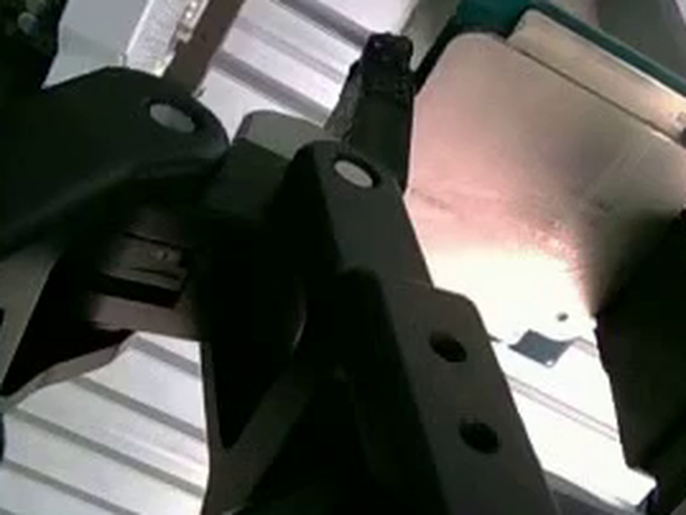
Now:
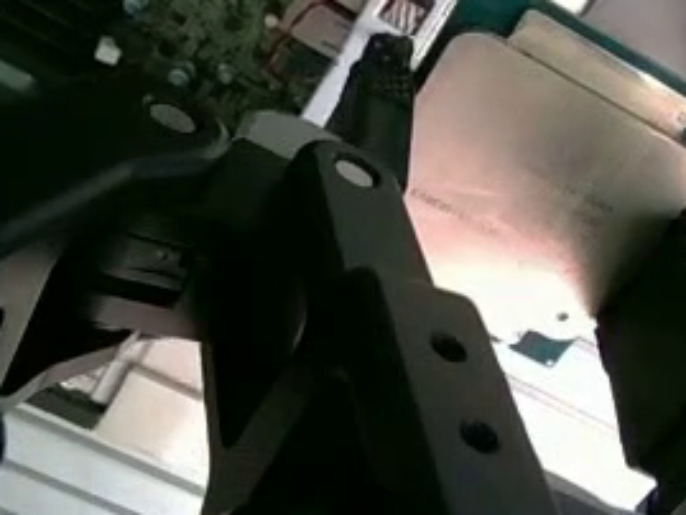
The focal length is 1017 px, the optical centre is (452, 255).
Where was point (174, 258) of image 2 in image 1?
on the gripper
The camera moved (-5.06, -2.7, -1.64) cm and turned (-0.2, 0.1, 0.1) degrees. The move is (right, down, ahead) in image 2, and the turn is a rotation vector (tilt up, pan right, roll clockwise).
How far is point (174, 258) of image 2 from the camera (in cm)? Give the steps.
Same point in image 1: it moves with the camera, so can't triangulate
Depth: about 10.4 cm
